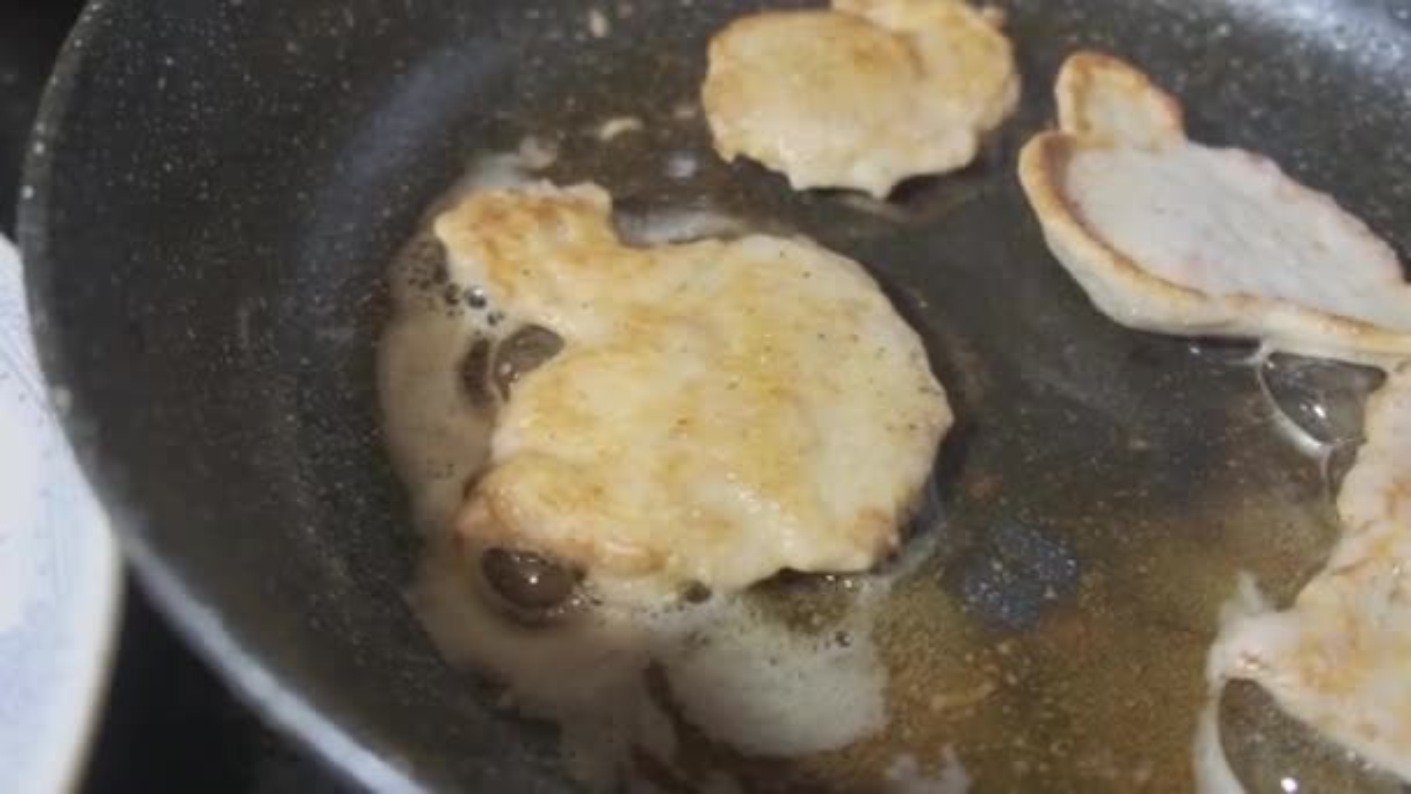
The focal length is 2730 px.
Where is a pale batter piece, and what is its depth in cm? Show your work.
Position in the image: (690, 402)
Edge pixels: (453, 282), (922, 486)
Size in pixels = √((922 - 453)² + (486 - 282)²) = 511 px
True size ≈ 9.5 cm
Depth = focal length · true size / size in pixels = 2730 · 9.5 / 511 = 50.8 cm
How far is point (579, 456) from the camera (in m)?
0.497
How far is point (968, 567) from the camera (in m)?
0.506
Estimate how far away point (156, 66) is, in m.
0.520
